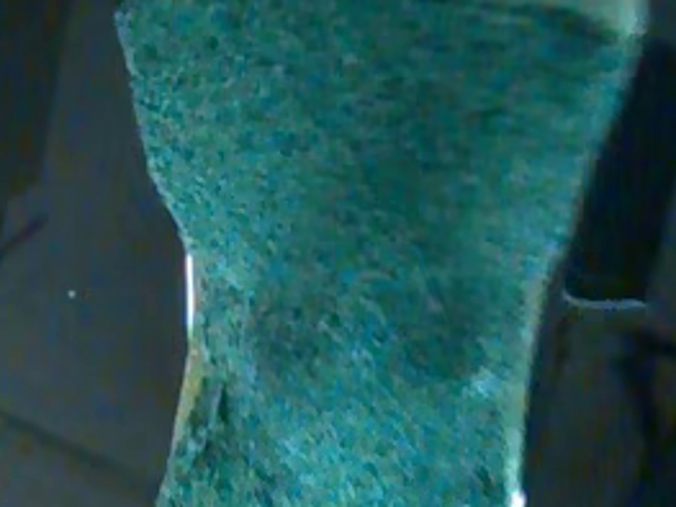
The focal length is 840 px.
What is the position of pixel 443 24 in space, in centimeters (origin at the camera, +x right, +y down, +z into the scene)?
(1.1, -2.5, 9.6)

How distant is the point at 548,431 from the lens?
148mm

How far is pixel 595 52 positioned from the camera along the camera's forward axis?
9.5 centimetres

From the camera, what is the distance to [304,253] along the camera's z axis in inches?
4.29

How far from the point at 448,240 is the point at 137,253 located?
2.60 inches

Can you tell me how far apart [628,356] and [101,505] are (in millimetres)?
110

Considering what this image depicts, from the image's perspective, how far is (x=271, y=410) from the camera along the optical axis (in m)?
0.115

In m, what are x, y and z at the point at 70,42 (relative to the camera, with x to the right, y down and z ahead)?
(-0.044, -0.035, 0.136)

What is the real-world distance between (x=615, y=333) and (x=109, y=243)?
8.8 centimetres

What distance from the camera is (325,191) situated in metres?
0.106

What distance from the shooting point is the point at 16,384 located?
165 millimetres

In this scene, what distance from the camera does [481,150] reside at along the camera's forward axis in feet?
0.330

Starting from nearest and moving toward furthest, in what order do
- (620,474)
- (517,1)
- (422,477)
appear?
(517,1) < (422,477) < (620,474)

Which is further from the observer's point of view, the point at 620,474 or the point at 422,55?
the point at 620,474

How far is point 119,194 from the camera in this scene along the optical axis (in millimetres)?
145

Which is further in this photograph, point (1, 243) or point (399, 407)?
point (1, 243)

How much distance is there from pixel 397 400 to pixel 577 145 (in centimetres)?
4.0

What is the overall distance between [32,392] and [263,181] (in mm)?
87

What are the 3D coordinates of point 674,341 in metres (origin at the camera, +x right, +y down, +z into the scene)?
(0.053, 0.014, 0.138)

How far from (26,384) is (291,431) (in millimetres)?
75

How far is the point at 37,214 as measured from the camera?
0.489 feet

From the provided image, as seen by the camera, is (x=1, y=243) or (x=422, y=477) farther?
(x=1, y=243)

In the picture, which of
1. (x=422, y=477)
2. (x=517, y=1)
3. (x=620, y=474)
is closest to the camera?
(x=517, y=1)
